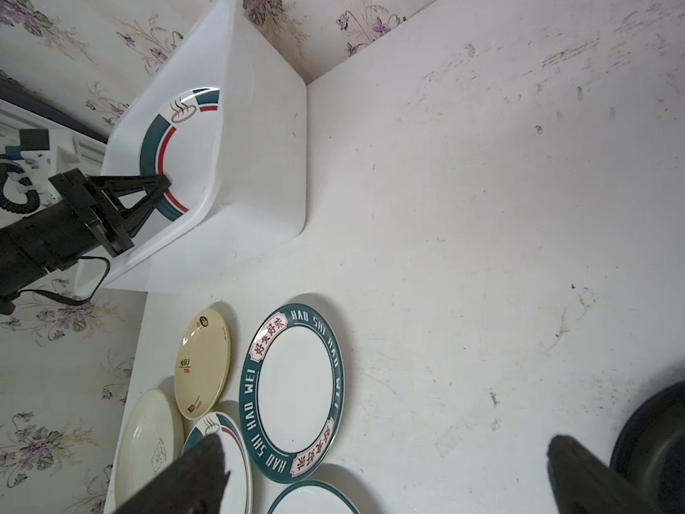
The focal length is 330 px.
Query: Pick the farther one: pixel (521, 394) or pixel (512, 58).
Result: pixel (512, 58)
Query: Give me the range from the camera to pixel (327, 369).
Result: 38 centimetres
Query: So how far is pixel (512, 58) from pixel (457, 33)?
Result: 9 centimetres
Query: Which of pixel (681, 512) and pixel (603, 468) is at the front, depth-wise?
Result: pixel (603, 468)
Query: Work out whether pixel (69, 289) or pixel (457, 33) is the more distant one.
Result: pixel (69, 289)
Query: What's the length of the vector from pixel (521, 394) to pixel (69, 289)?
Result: 85 centimetres
